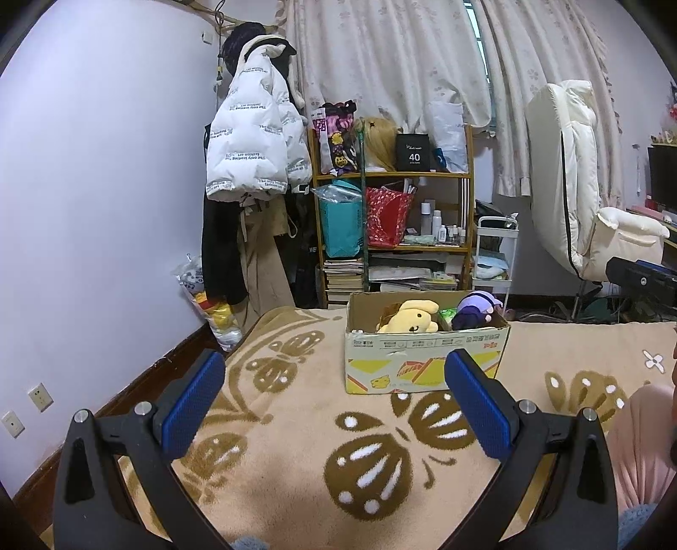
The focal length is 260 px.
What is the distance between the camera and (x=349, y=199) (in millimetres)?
1043

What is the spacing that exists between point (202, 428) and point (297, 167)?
93.8 centimetres

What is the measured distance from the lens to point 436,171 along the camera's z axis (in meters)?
1.016

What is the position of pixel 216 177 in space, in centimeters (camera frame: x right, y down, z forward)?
(-39.6, -31.8, 74.4)

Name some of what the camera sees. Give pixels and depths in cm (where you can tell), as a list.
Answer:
- yellow plush dog (408, 321): 37.3 cm
- beige patterned blanket (296, 423): 32.4 cm
- white jacket (249, 144): 77.3 cm
- white chair (584, 211)
- purple plush doll (474, 311): 33.7 cm
- wooden shelf (409, 248): 111.4 cm

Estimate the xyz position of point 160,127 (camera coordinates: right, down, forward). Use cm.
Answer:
(-81.9, -68.4, 85.5)

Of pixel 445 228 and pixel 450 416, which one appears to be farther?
pixel 445 228

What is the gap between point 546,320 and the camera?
1012 mm

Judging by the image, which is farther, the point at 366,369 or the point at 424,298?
the point at 424,298

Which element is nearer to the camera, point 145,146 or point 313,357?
point 313,357

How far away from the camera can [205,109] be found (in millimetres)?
1082

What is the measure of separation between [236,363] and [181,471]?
263 mm

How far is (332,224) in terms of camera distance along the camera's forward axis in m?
1.092

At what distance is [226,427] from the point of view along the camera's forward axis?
0.318m

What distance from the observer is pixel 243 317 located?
1162 millimetres

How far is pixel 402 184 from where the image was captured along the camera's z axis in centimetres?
104.4

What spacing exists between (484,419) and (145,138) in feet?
4.347

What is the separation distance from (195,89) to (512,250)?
1.815 metres
